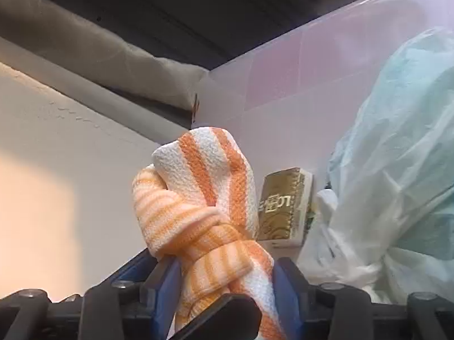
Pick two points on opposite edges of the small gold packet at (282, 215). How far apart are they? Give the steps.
Physical size: about 9.1 cm
Edges: (276, 249), (291, 167)
Apparent size = sqrt((291 - 276)^2 + (249 - 167)^2) = 83 px
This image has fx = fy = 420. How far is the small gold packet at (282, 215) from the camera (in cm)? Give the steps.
Distance from the camera = focal length * physical size / apparent size = 420 * 9.1 / 83 = 46.0 cm
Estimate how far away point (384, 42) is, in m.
0.441
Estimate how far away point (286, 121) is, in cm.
53.2
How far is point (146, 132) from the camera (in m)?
0.633
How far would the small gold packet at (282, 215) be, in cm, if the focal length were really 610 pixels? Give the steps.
Distance from the camera = focal length * physical size / apparent size = 610 * 9.1 / 83 = 66.9 cm
